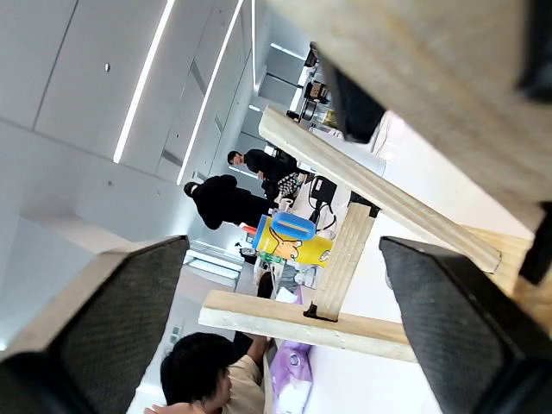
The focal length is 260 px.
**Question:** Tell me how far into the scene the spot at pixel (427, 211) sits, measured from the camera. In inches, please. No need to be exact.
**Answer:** 7

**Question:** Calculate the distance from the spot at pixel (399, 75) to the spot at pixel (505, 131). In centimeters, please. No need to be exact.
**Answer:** 3

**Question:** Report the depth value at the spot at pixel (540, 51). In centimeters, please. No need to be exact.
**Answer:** 4

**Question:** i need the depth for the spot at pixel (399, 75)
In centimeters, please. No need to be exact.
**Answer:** 6

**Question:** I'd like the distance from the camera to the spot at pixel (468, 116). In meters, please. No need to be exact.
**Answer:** 0.06

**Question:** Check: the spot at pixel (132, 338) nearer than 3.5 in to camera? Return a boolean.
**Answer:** true

